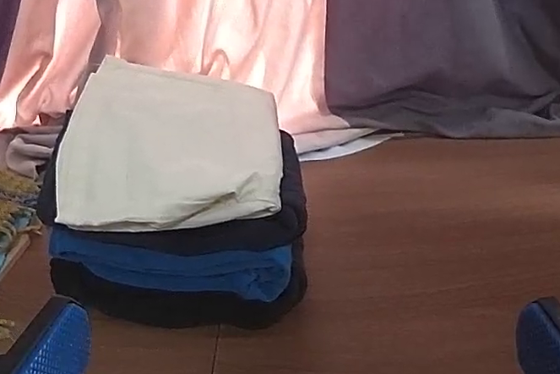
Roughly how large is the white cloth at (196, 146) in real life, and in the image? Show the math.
Physical span: about 20.3 cm
Edge pixels: (61, 141), (281, 150)
Span in pixels = sqrt((281 - 61)^2 + (150 - 141)^2) = 220 px
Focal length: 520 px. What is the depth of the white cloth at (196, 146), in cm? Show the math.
Depth = focal length * physical span / span in pixels = 520 * 20.3 / 220 = 48.0 cm
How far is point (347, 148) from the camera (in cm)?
79.2
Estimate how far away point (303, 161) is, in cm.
77.2
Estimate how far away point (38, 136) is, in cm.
76.8
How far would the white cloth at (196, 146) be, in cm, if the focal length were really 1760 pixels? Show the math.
Depth = focal length * physical span / span in pixels = 1760 * 20.3 / 220 = 162.4 cm
